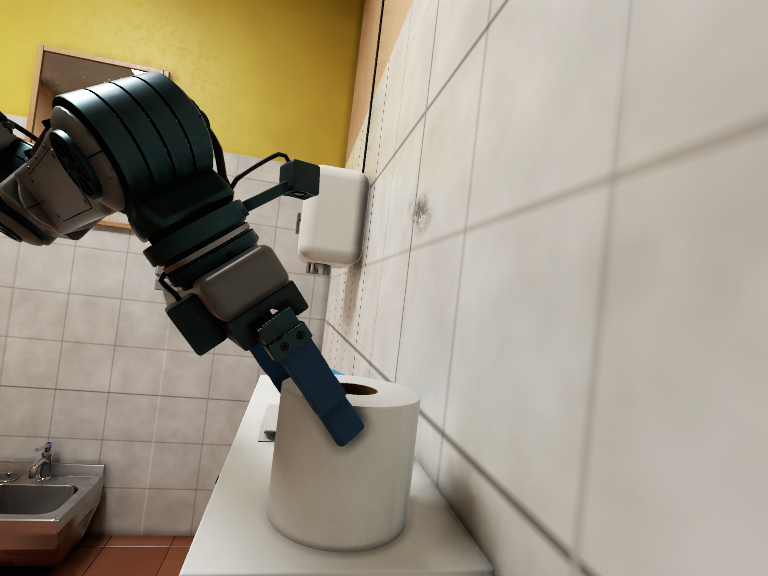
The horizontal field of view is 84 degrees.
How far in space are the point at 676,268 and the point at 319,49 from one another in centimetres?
217.9

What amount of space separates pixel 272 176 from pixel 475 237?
68.29 inches

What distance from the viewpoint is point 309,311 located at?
198.2 cm

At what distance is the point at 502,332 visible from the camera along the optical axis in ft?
1.043

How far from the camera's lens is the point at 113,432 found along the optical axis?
1812mm

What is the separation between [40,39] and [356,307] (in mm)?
1871

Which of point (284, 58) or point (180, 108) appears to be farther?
point (284, 58)

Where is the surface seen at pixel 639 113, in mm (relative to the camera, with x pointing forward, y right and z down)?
(209, 125, -86)

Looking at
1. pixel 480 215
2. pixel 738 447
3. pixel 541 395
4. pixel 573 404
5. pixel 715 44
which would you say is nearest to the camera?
pixel 738 447

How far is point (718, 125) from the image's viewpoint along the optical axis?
0.550 feet

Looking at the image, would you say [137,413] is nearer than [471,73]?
No

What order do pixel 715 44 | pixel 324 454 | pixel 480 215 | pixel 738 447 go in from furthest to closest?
pixel 480 215 → pixel 324 454 → pixel 715 44 → pixel 738 447

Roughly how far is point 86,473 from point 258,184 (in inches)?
55.90

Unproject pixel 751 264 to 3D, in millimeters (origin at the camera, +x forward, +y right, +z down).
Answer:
(149, 128, -8)

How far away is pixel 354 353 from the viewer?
3.306ft

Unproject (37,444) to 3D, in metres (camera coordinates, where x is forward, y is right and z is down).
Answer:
(1.754, -1.423, 0.643)

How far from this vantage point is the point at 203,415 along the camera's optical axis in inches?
74.21

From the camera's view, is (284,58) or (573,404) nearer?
(573,404)

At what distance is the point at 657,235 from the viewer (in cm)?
19.0

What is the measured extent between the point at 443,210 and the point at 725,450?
1.218ft

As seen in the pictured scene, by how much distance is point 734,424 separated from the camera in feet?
0.486

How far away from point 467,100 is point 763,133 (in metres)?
0.338

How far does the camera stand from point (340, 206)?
1039 mm
